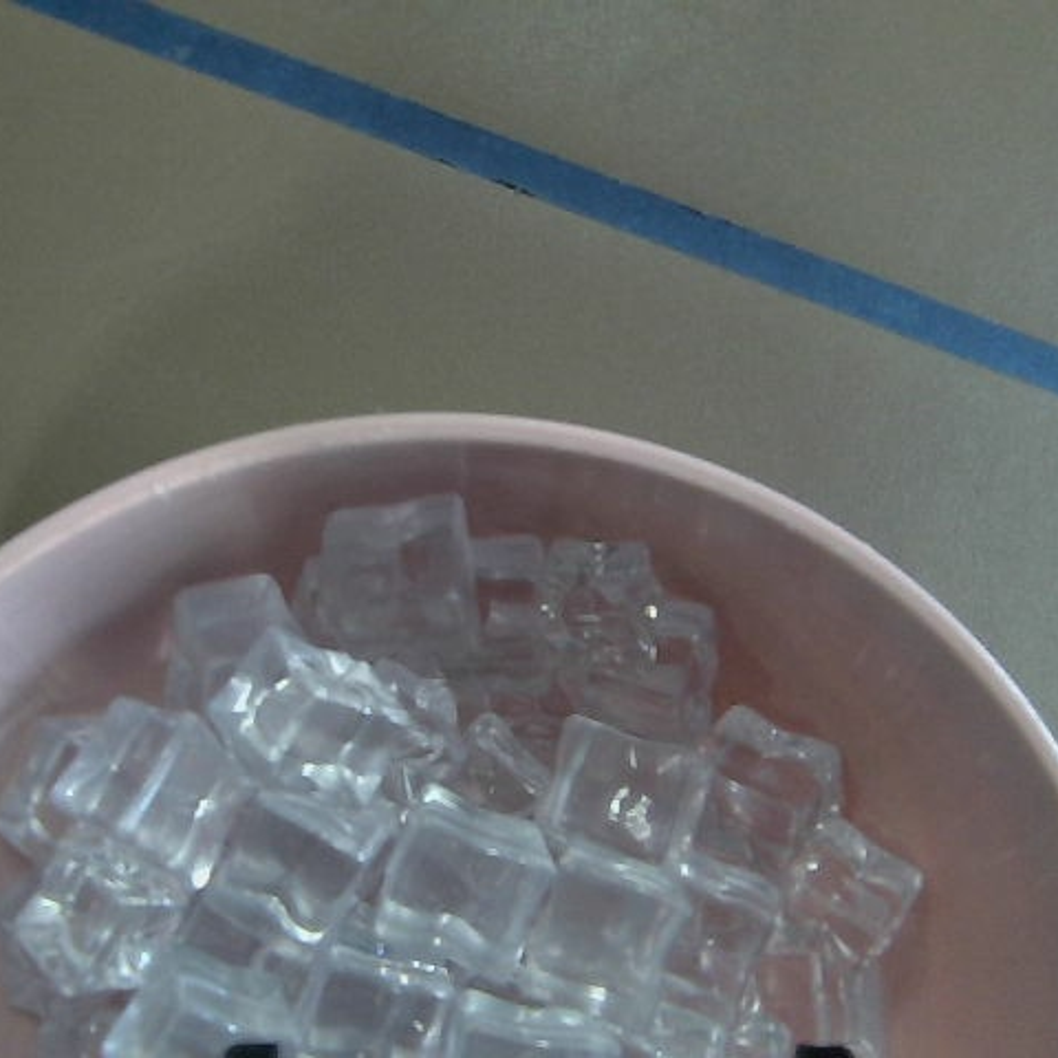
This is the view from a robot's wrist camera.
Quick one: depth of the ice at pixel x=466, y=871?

17.4 centimetres

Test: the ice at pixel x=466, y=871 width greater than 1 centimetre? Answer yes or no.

Yes

